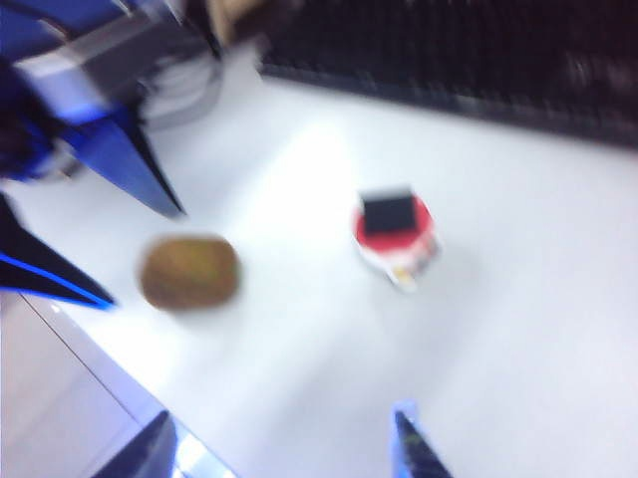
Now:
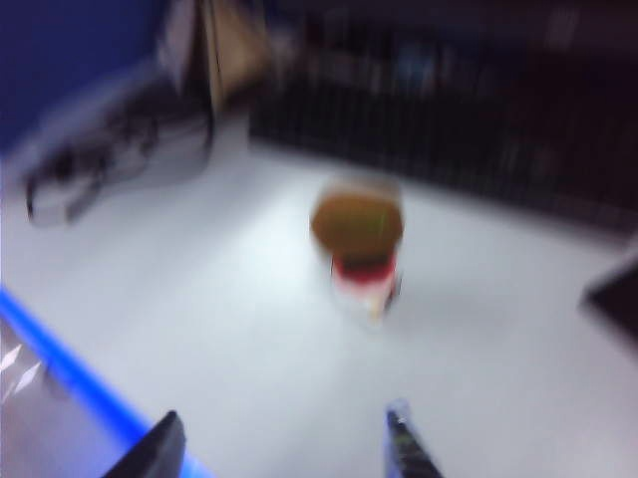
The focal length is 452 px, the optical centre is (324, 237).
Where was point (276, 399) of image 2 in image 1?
[293, 388]
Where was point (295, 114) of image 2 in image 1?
[311, 40]
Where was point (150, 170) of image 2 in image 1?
[154, 120]
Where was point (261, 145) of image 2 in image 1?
[274, 82]
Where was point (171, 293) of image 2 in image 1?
hidden
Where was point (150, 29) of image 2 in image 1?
out of view
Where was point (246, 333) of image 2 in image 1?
[260, 309]
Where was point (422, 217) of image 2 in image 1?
[465, 161]
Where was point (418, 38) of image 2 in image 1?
out of view
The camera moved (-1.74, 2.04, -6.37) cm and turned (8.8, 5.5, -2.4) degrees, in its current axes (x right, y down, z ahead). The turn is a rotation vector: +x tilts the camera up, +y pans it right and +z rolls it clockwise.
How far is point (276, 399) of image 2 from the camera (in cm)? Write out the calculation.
Same point in image 1: (293, 388)
Lens distortion: small
Corrected for the turn = (293, 388) rotated by (-8.8, -5.5, 2.4) degrees = (237, 470)
Shift in y = 470 − 399 = 71 px
Pixels from centre = 470 − 237 = 233 px
Depth = (focal length × move down − pixels from centre × move ahead) / shift = (452 × 2.04 − 233 × (-6.37)) / 71 = (922.08 − (-1484.21)) / 71 = 2406.29 / 71 = 33.9 cm
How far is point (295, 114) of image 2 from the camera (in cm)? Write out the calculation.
Same point in image 1: (311, 40)
Lens distortion: small
Corrected for the turn = (311, 40) rotated by (-8.8, -5.5, 2.4) degrees = (276, 116)
Shift in x = 276 − 295 = -19 px
Pixels from centre = 276 − 324 = -48 px
Depth = (focal length × move right − pixels from centre × move ahead) / shift = (452 × (-1.74) − (-48) × (-6.37)) / (-19) = (-786.48 − 305.76) / (-19) = -1092.24 / (-19) = 57.5 cm
